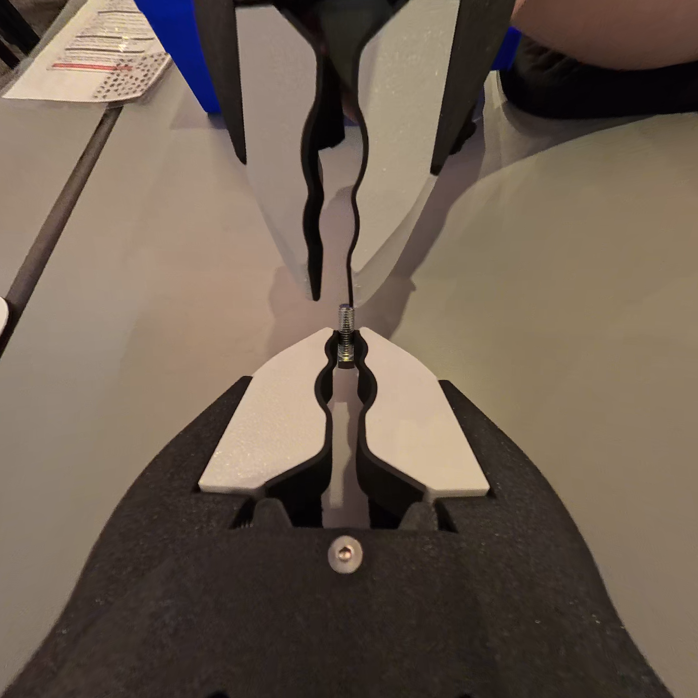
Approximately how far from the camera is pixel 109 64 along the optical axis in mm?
353

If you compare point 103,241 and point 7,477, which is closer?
point 7,477

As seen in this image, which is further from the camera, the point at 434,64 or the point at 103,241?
the point at 103,241

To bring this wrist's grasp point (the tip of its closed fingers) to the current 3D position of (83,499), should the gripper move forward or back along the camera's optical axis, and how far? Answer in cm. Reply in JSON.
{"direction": "forward", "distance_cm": 3.5}

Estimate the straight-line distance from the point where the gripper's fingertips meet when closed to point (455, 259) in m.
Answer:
0.119

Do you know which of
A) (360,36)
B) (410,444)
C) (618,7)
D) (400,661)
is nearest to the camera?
(400,661)

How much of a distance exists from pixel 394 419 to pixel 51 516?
23.1cm

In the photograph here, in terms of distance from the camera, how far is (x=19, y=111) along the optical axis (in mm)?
339

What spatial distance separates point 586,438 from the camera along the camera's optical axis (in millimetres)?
164

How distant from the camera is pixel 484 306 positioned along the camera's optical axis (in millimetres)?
199

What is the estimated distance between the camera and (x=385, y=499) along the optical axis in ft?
0.235

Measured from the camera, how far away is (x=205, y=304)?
221 millimetres

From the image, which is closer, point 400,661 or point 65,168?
point 400,661

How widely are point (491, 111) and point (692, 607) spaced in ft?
1.171

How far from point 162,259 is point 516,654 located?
290mm

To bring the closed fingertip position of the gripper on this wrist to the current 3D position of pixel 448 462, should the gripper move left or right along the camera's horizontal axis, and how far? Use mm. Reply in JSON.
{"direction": "right", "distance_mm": 25}

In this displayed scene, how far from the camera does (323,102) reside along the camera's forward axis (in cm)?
9.8

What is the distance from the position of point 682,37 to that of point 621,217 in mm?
108

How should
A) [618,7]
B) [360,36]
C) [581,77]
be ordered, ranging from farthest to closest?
[581,77]
[618,7]
[360,36]

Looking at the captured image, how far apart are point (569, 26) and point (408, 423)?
0.273m

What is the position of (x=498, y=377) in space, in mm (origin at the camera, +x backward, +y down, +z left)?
(-181, 18, -92)

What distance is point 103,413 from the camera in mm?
198

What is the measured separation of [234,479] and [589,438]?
0.190m

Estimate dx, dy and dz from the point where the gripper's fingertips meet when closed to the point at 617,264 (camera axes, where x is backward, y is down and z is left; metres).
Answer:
(-0.055, -0.050, -0.183)

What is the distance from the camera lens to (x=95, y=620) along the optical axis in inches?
1.76

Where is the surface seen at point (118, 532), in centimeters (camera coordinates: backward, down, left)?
(-5.5, 3.4, 4.3)

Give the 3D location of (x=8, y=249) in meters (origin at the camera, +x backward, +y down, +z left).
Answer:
(-0.261, -0.088, 0.304)
